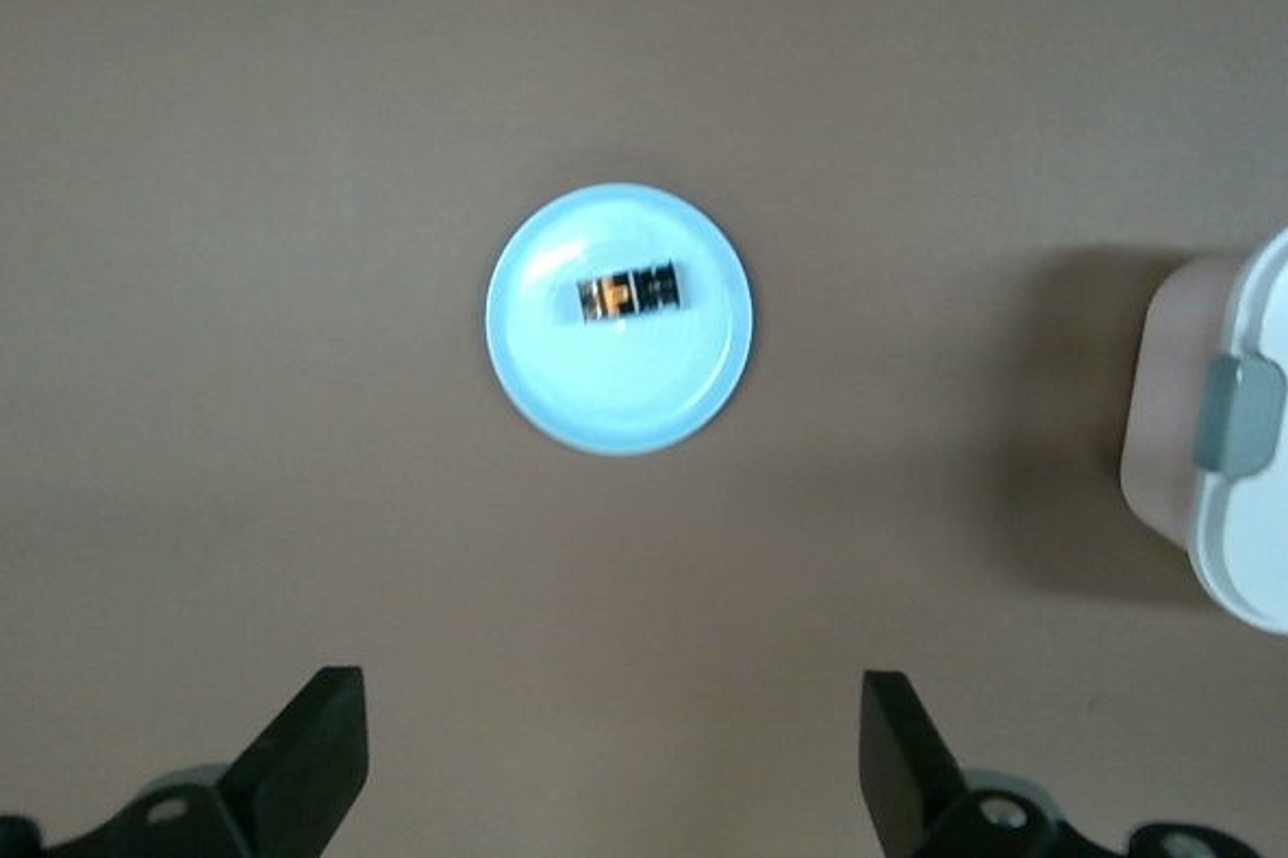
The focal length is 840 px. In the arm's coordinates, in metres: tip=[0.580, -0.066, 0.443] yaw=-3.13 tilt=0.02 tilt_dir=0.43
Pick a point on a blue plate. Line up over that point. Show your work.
Blue plate: pixel (628, 383)
Where the gripper would land: (665, 426)
Error right in the image ≈ -0.025 m
Error up in the image ≈ 0.031 m
Image right, in the arm's axes = (cos(yaw), sin(yaw)) = (cos(-3.13), sin(-3.13)) = (-1.000, -0.012)
Image up, in the arm's axes = (-sin(yaw), cos(yaw)) = (0.012, -1.000)
Move = error right × image right + error up × image up = -0.025 × (-1.000, -0.012) + 0.031 × (0.012, -1.000) = (0.025, -0.031) m
Target = tip + move = (0.580, -0.066) + (0.025, -0.031) = (0.605, -0.097) m
Length of the move = √(0.025² + (-0.031)²) = 0.040 m
Lined up to begin with (within 0.02 m)? 0.040 ≥ 0.02, so no
